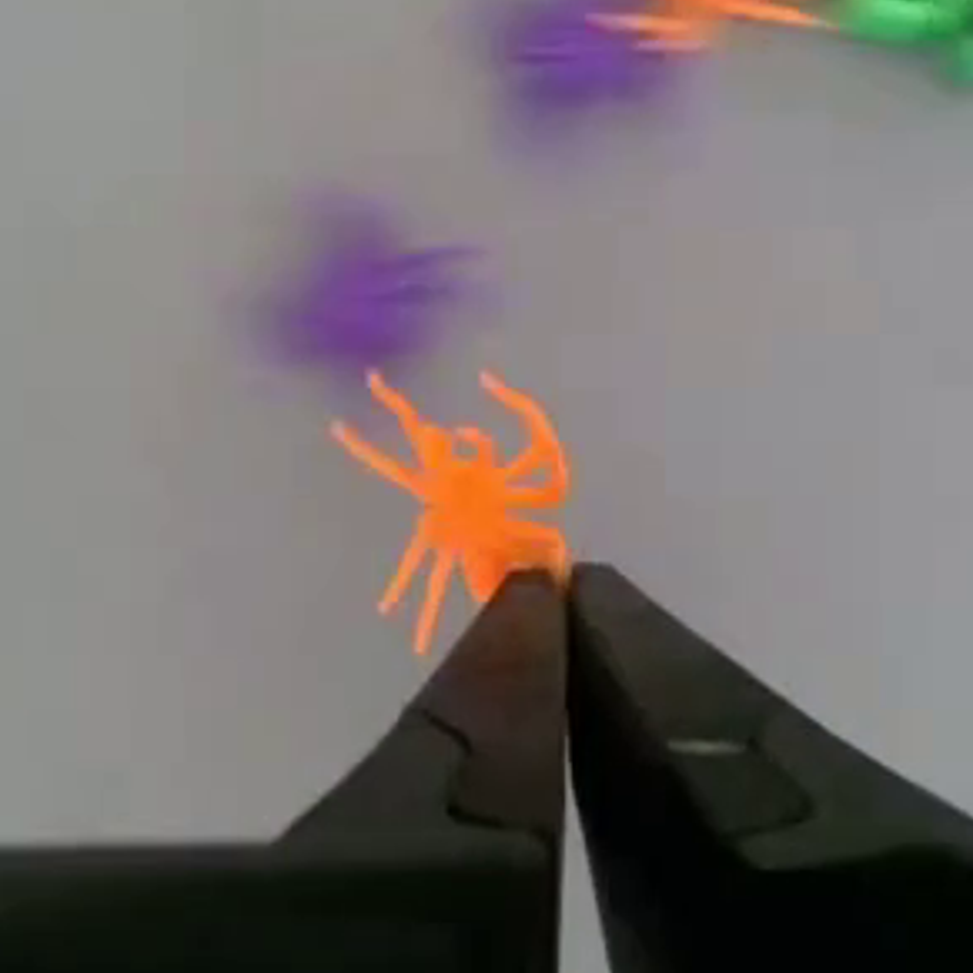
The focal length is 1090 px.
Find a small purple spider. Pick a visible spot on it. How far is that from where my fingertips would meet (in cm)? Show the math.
Where the fingertips would meet: pixel (556, 630), depth ~ 10.9 cm
Small purple spider: pixel (359, 315), depth ~ 14.5 cm
Ahead = object depth - fingertip depth = 14.5 - 10.9 = 3.6 cm
Right of the fingertips ~ -2.3 cm
Down from the fingertips ~ -3.6 cm
Total distance = sqrt(ahead**2 + right**2 + down**2) = sqrt(3.6**2 + (-2.3)**2 + (-3.6)**2) = 5.6 cm
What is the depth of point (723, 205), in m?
0.143
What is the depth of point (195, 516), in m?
0.147
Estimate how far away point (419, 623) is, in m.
0.147
